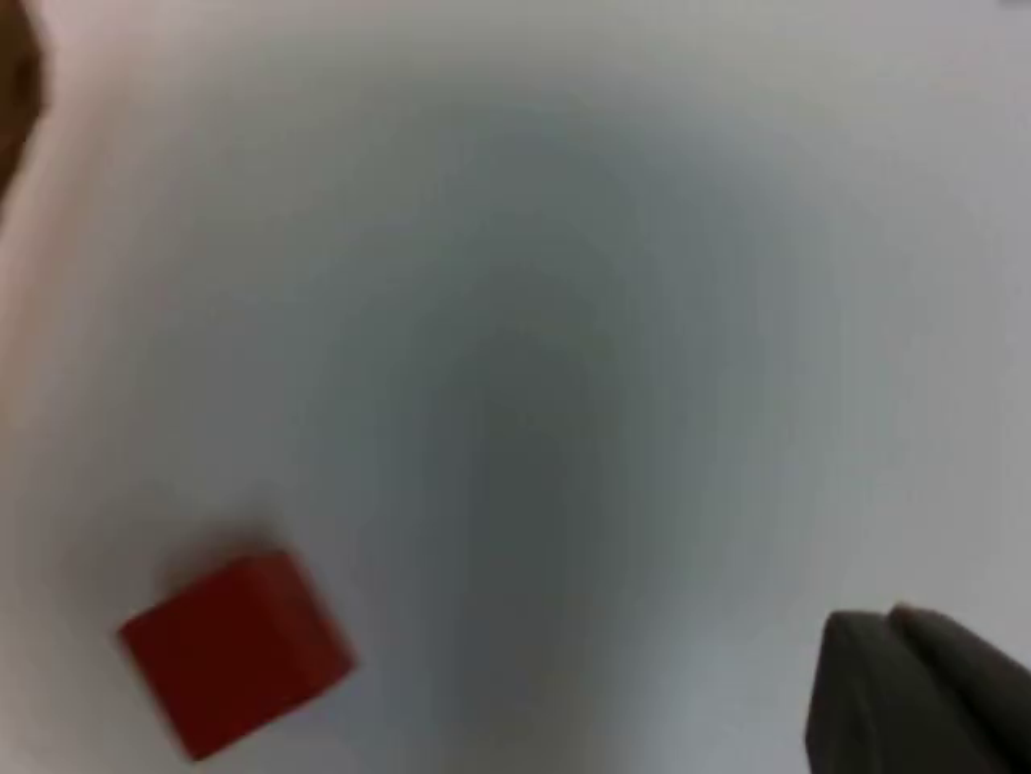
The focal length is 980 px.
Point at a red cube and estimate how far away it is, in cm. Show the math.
Pixel: (234, 650)
Opposite edges: (154, 694), (318, 598)
Size in the image = √((318 − 154)² + (694 − 598)²) = 190 px
Real size ≈ 6.4 cm
Depth = focal length × real size / size in the image = 980 × 6.4 / 190 = 33.0 cm
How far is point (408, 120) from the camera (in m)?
0.391
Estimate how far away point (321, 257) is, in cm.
38.3
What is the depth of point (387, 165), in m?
0.388
